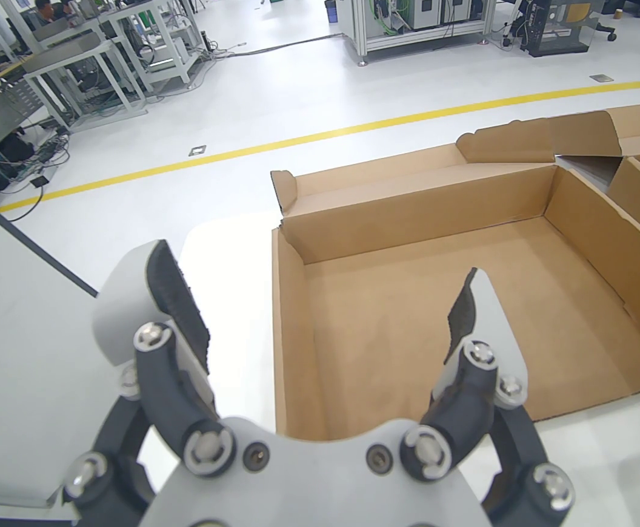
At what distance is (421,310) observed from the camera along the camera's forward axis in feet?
0.963

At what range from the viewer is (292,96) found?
255.2cm

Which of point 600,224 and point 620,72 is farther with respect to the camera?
point 620,72

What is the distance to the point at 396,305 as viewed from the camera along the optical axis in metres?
0.302

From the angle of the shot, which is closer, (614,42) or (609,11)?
(614,42)

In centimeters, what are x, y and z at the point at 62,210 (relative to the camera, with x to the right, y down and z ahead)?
(-193.8, -39.8, 205.9)

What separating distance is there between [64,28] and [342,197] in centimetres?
460.2

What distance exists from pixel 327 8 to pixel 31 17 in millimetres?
3650

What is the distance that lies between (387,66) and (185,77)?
2198 mm

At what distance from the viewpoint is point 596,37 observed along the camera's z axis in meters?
2.454

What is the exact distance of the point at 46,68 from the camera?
101.97 inches

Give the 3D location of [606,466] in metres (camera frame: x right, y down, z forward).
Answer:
(0.208, 0.147, 0.192)

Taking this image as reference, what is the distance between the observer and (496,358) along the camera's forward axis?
0.271 ft

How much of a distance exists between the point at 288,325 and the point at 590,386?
250mm

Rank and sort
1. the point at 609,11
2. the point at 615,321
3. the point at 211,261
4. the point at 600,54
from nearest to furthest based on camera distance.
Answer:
1. the point at 615,321
2. the point at 211,261
3. the point at 600,54
4. the point at 609,11

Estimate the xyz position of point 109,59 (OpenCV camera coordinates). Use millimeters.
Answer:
(-2281, -2205, 2886)

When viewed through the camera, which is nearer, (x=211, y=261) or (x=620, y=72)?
(x=211, y=261)

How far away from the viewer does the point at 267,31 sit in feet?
13.260

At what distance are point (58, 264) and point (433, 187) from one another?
0.609m

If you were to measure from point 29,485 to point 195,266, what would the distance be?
15.42 inches

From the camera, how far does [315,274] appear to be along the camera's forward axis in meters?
0.345

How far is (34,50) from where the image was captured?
9.227 ft

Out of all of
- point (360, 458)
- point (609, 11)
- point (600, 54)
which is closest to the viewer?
point (360, 458)
